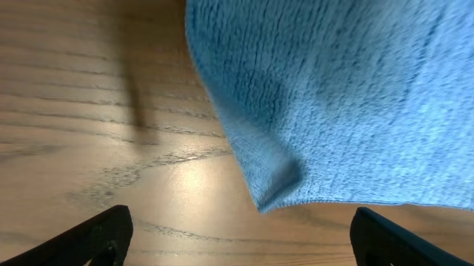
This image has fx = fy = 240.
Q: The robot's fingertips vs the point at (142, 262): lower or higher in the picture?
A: higher
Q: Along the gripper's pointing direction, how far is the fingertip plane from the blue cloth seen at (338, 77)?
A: 0.052 m
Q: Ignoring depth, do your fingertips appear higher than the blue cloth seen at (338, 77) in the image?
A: no
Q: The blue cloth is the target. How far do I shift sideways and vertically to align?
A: right by 0.052 m, up by 0.044 m
